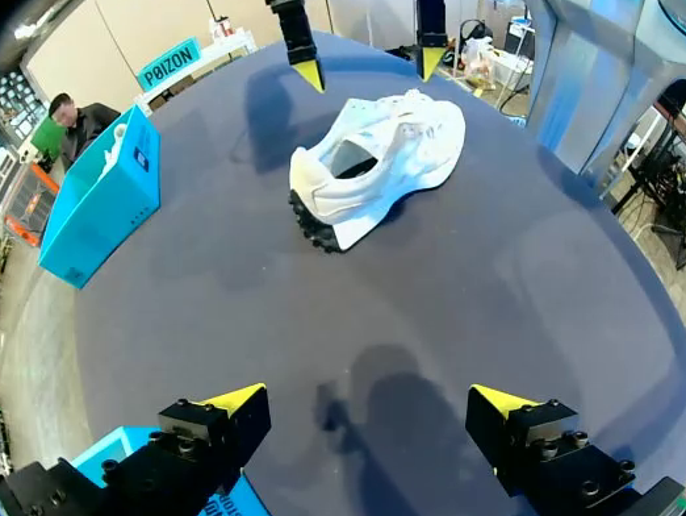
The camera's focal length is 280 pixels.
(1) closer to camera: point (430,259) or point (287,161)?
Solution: Point (430,259), by the look of it.
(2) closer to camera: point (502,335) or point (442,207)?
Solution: Point (502,335), by the look of it.
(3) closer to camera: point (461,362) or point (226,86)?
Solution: Point (461,362), by the look of it.
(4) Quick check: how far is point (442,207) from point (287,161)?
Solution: Straight line: 25.3cm.
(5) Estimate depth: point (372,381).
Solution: Roughly 25.6cm from the viewpoint.
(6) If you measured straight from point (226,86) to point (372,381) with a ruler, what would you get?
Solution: Close to 85.8cm.
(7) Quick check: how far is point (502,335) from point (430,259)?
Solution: Estimated: 11.8cm.
